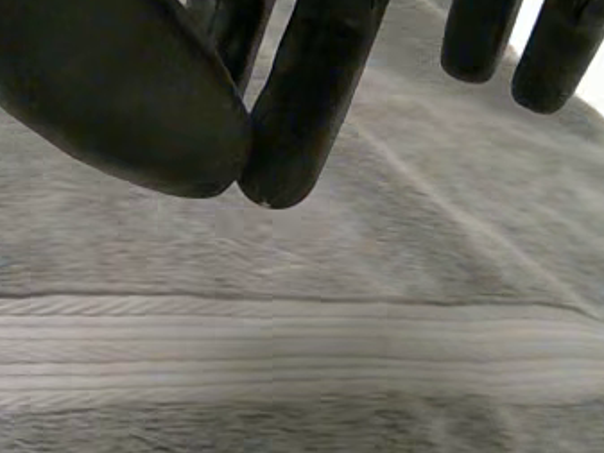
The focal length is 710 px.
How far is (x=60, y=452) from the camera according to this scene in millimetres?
151

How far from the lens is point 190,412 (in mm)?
171

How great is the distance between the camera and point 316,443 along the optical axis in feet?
0.579

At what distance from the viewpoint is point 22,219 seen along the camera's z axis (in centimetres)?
20.3

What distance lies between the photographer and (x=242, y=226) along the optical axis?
0.238 meters

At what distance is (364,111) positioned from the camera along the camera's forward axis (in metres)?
0.343
